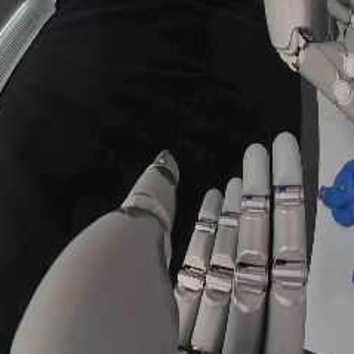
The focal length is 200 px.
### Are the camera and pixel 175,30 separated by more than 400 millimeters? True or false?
true

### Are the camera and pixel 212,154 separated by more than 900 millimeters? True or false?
false

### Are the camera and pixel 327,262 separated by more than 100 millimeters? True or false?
true

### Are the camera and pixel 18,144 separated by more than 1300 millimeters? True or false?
false

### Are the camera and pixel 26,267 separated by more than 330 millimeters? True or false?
true

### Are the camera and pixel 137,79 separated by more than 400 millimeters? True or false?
true

